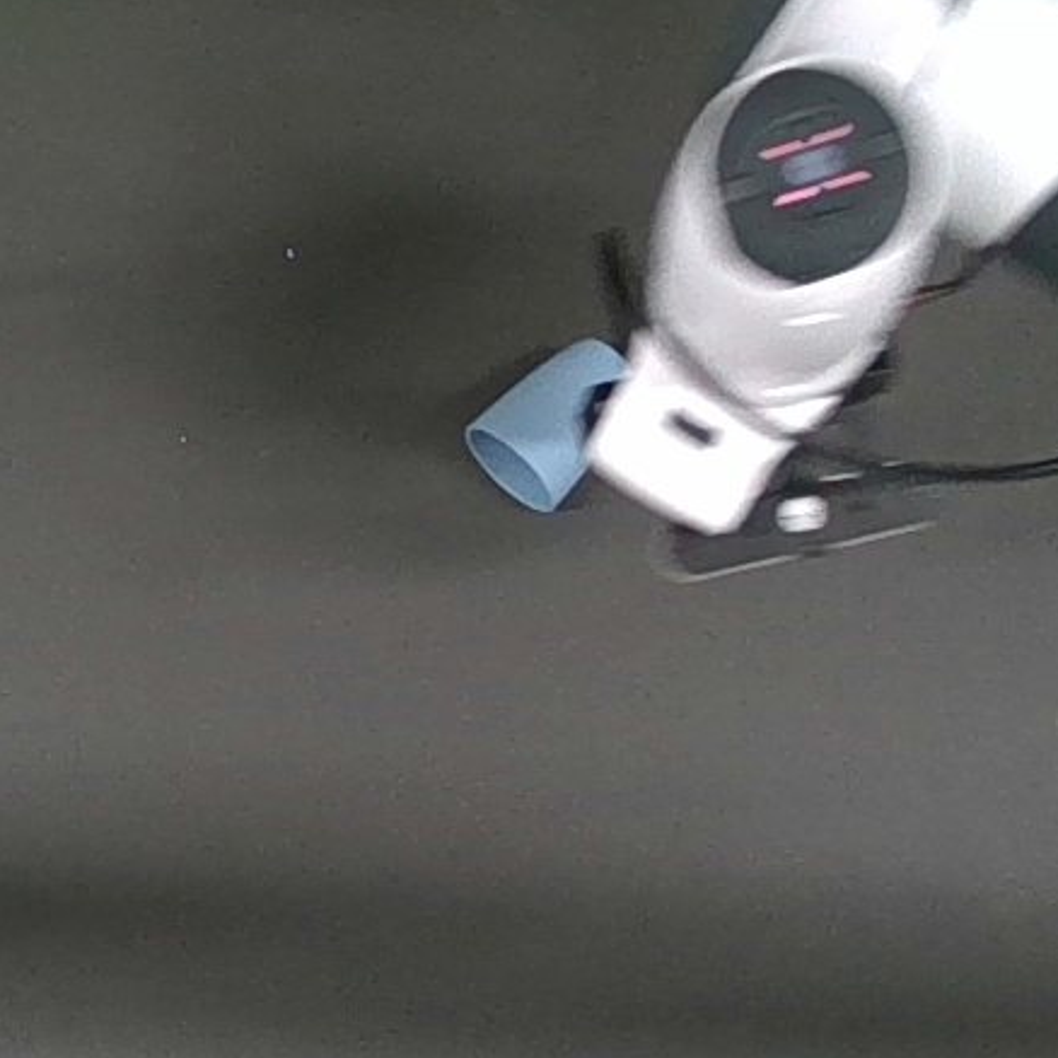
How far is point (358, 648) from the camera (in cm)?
105.2
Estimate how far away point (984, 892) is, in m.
0.976
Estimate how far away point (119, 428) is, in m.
1.112
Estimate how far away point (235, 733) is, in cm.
103.4
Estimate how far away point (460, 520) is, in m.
1.076
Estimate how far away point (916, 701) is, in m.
1.020
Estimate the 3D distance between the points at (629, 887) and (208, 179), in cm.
58.0
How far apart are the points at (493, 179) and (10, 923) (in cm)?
61.2
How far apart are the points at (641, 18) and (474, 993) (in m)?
0.714
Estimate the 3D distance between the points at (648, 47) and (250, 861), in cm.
66.0
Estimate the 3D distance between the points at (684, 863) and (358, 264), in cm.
46.8
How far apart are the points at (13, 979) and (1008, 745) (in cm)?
64.6
